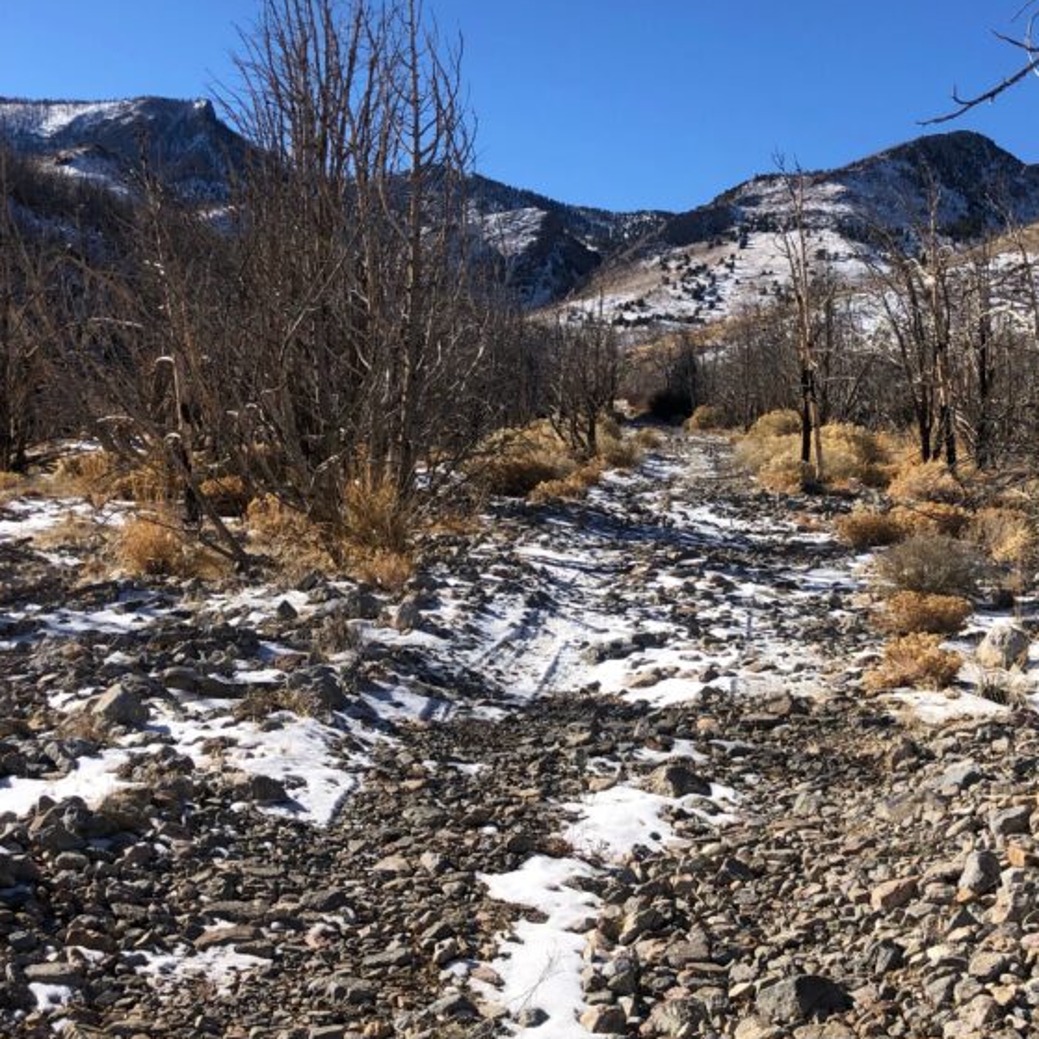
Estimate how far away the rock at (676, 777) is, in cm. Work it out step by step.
Edge pixels: (649, 786), (709, 779)
Physical size ≈ 28.7 cm
Size in pixels = √((709 − 649)² + (786 − 779)²) = 60 px
Focal length ≈ 1100 px
Distance = focal length × physical size / size in pixels = 1100 × 28.7 / 60 = 526.2 cm
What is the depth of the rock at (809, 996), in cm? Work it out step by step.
Edge pixels: (753, 1010), (847, 989)
Physical size ≈ 28.7 cm
Size in pixels = √((847 − 753)² + (1010 − 989)²) = 96 px
Distance = focal length × physical size / size in pixels = 1100 × 28.7 / 96 = 328.9 cm
